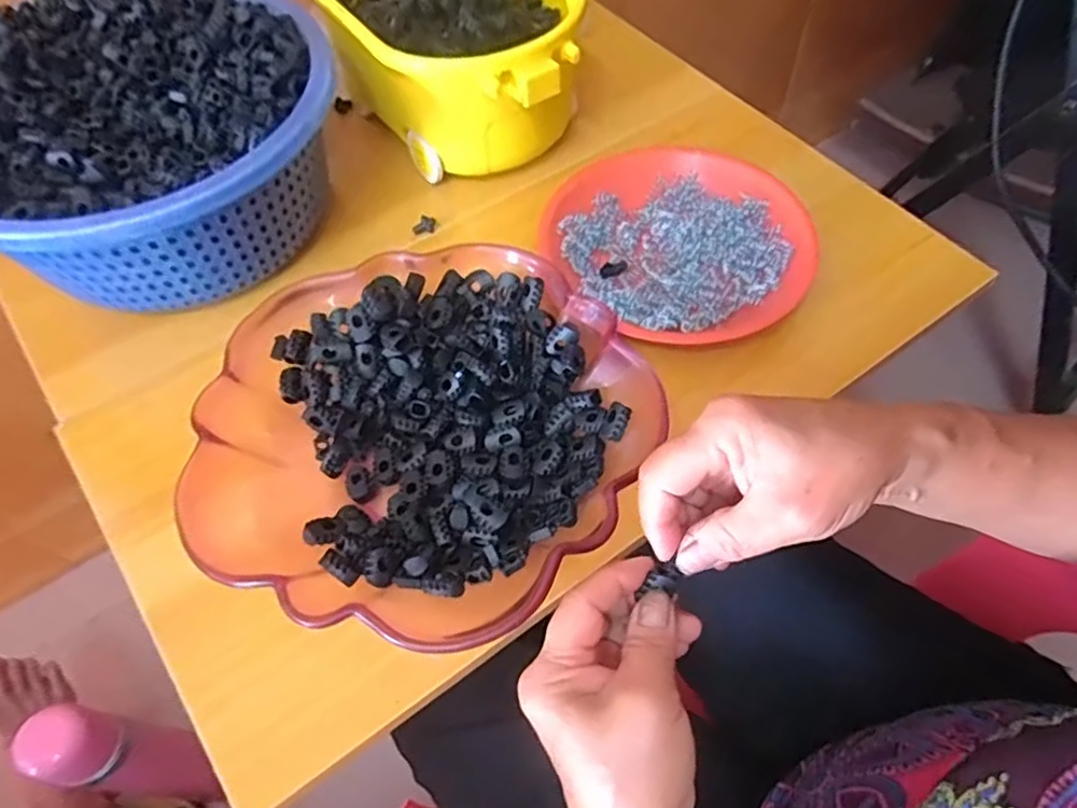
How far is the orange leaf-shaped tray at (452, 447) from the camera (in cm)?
38.2
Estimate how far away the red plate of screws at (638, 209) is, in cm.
48.4
